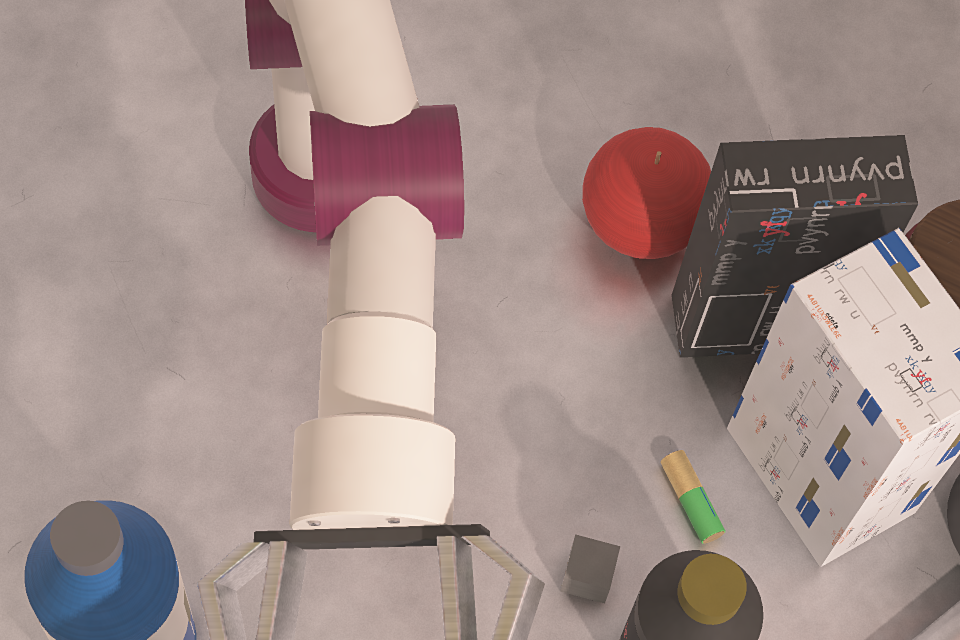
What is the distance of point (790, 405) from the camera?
0.971 m

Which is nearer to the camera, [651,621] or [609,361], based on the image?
[651,621]

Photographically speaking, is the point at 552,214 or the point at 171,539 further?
the point at 552,214

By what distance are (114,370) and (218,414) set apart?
63mm

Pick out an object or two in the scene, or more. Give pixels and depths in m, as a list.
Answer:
- bottle (107,576): 0.856 m

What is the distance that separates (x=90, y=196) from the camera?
3.635 feet

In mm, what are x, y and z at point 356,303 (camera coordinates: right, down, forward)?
(-52, -7, 817)

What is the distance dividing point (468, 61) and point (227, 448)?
0.281 m

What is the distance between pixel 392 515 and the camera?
77.9 centimetres

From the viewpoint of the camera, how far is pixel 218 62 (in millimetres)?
1150

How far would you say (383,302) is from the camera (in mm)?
815

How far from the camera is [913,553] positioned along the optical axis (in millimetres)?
1042

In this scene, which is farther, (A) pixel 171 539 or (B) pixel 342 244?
(A) pixel 171 539

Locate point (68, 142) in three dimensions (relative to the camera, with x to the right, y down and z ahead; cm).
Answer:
(-23.7, -10.2, 112.2)

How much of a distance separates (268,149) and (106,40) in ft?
0.463

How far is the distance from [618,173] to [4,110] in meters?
0.360

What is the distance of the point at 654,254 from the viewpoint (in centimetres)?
107.6

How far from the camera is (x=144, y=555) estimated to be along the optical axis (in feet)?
2.866
